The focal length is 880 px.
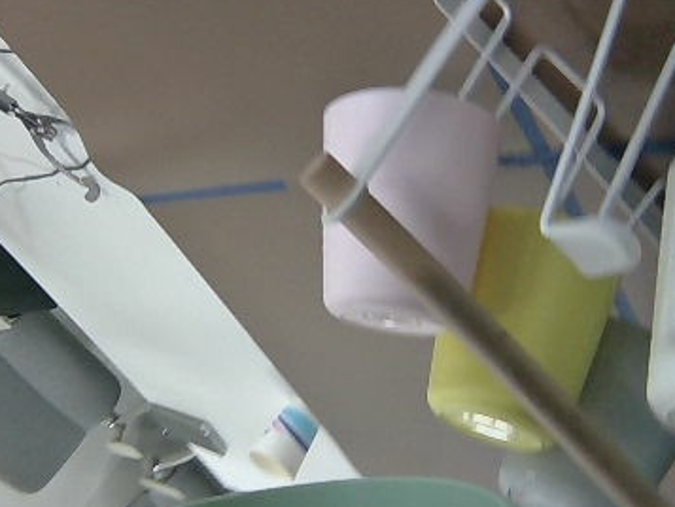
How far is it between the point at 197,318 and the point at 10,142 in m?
0.332

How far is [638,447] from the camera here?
1.272 feet

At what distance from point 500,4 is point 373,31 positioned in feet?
0.260

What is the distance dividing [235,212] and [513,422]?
1.223ft

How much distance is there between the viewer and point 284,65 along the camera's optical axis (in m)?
0.526

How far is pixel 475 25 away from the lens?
1.372 ft

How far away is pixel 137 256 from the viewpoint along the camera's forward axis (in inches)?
44.16

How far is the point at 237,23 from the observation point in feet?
1.705

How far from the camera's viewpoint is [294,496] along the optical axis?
0.566 ft

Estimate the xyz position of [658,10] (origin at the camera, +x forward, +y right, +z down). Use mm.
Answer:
(377, 134, -102)

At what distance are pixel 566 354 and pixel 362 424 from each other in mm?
520

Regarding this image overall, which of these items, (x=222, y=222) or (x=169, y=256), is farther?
(x=169, y=256)

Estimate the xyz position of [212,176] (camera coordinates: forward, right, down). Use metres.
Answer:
(0.664, -0.095, -0.058)

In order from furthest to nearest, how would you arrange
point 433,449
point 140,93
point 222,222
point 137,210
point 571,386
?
point 137,210, point 433,449, point 222,222, point 140,93, point 571,386

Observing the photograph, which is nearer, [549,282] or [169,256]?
[549,282]

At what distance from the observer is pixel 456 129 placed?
348 mm

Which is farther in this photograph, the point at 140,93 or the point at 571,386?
the point at 140,93

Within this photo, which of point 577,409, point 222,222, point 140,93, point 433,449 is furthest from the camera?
point 433,449

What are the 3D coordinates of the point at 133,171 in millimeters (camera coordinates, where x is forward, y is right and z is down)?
(725, -171, -69)

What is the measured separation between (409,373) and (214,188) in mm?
223

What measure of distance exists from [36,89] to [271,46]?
0.510 metres

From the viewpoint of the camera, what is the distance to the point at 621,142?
1.452 feet

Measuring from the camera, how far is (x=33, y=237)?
1.278m
